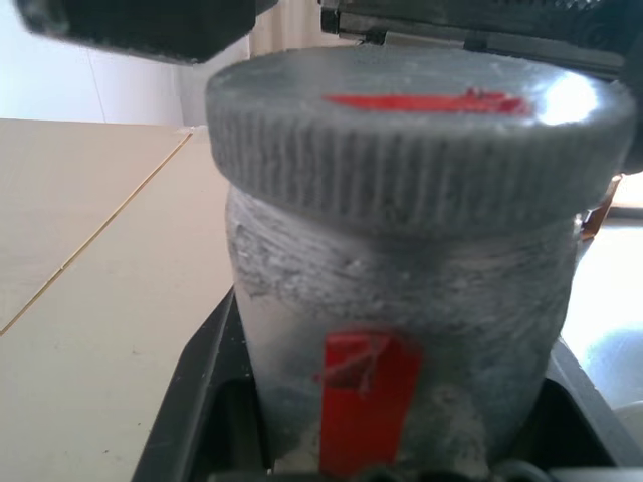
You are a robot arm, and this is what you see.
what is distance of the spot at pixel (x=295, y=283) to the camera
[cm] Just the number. 5.8
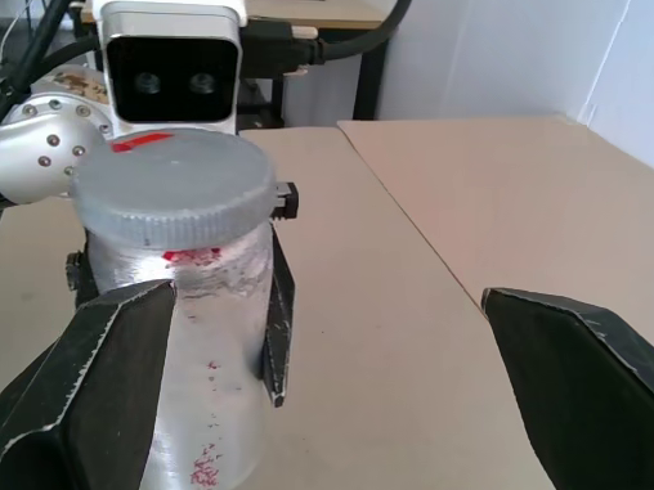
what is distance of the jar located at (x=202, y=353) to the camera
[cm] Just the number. 13.7
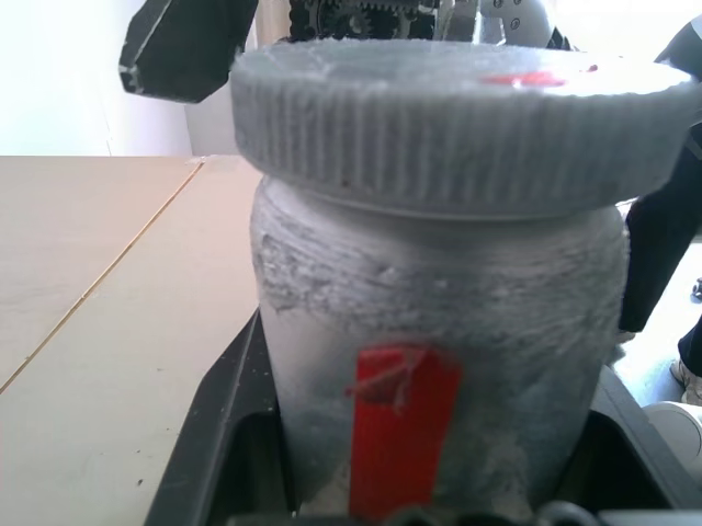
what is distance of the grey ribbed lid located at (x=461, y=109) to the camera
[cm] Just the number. 4.7
